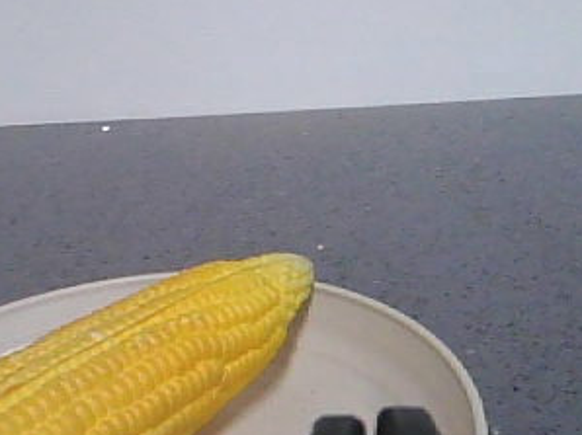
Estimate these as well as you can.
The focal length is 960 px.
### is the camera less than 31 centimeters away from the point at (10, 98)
no

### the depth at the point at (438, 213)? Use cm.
45.4 centimeters

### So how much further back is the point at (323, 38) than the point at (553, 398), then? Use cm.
33.0 centimeters

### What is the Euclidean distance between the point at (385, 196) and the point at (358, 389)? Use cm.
19.1 centimeters

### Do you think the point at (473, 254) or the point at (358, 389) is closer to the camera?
the point at (358, 389)

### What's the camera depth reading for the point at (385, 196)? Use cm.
47.8 centimeters

